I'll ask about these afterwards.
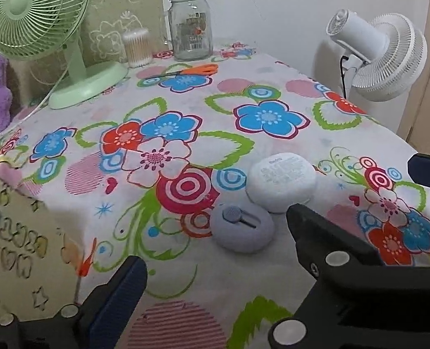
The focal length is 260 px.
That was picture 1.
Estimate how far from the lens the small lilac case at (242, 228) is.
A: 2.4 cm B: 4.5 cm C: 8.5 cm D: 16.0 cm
D: 16.0 cm
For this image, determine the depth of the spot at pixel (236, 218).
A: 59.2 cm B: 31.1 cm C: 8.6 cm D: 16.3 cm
D: 16.3 cm
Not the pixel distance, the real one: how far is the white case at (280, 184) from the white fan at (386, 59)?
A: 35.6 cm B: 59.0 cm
B: 59.0 cm
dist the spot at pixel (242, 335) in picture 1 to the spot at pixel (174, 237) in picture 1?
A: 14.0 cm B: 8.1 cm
B: 8.1 cm
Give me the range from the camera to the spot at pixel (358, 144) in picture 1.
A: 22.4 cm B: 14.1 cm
A: 22.4 cm
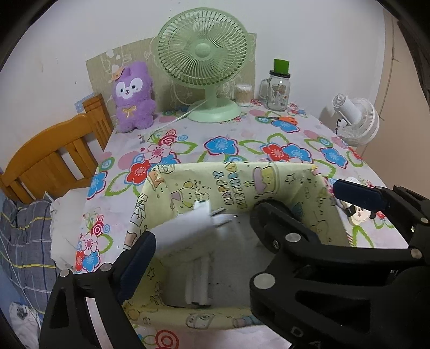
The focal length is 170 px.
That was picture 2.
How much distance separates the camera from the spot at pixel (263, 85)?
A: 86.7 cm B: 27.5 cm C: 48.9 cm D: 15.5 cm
C: 48.9 cm
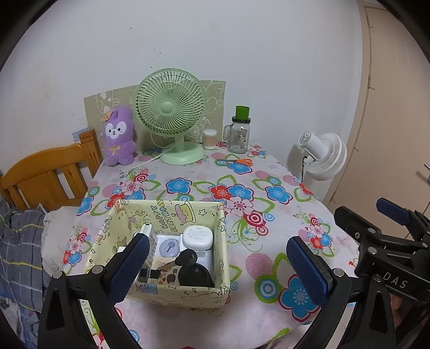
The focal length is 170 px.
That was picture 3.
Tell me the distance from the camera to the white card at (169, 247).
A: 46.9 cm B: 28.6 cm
B: 28.6 cm
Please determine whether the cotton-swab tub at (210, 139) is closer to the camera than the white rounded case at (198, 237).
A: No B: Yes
A: No
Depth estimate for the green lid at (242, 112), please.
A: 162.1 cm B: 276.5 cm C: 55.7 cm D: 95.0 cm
C: 55.7 cm
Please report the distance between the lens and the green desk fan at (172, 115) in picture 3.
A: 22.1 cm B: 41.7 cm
B: 41.7 cm
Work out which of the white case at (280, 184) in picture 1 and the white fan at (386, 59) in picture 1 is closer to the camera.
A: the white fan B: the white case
B: the white case
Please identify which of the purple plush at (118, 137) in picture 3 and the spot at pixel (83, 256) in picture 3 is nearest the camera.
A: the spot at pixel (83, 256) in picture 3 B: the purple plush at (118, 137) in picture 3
A: the spot at pixel (83, 256) in picture 3
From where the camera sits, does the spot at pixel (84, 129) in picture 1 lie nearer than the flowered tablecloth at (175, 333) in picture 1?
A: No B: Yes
A: No
